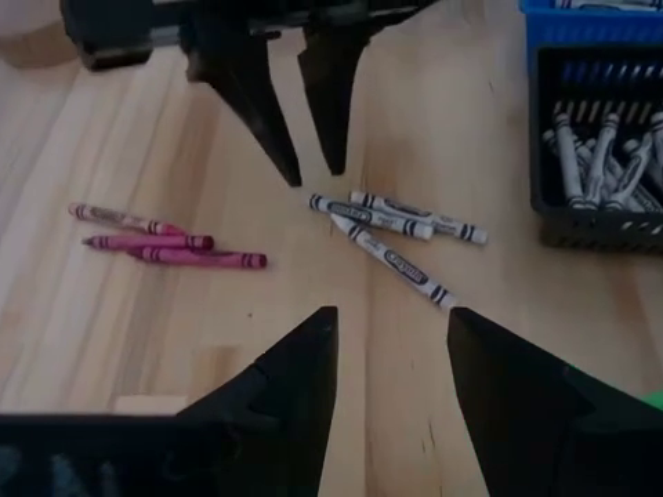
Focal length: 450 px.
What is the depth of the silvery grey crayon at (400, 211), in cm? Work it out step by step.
Physical span ≈ 8.4 cm
Edge pixels: (349, 195), (486, 238)
Apparent span = √((486 - 349)² + (238 - 195)²) = 144 px
Depth = focal length × physical span / apparent span = 450 × 8.4 / 144 = 26.2 cm
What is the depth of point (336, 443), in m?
0.21
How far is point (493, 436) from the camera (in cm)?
8.1
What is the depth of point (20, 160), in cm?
34.0
